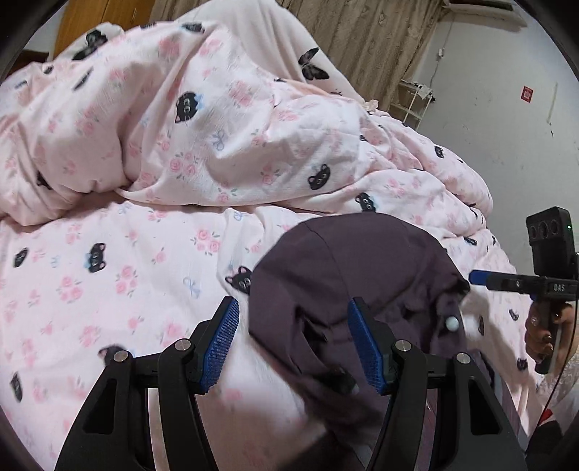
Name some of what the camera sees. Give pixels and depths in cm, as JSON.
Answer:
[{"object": "bunched quilt", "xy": [224, 120], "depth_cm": 17.2}]

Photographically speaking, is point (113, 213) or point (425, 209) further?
point (425, 209)

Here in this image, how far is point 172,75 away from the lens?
5.66 inches

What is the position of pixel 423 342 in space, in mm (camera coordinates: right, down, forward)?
(131, 95, 175)

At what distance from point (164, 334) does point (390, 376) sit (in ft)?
0.513

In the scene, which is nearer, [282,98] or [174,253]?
[174,253]

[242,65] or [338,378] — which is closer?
[338,378]

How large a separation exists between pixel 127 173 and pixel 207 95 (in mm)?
130

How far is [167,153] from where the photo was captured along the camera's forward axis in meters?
0.171

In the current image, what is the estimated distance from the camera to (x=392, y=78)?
1.389 m

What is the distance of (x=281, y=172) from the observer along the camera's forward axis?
21.7 centimetres

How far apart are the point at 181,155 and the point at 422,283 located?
266mm

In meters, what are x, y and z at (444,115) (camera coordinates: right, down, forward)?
(1.272, -1.069, 1.269)

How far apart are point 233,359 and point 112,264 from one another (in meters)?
0.147

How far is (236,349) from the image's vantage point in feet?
0.496

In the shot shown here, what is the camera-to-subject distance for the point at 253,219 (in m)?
0.221

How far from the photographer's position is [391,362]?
0.223 ft

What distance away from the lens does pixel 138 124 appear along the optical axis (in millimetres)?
158
